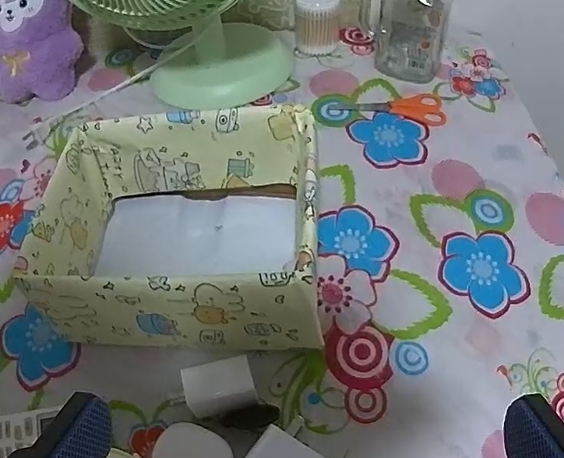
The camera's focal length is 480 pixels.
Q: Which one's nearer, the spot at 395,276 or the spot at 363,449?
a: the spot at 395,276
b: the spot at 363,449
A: b: the spot at 363,449
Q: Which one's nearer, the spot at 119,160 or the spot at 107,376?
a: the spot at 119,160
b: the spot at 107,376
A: b: the spot at 107,376
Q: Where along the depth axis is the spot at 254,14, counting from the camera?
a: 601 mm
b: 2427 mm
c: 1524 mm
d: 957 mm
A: a: 601 mm
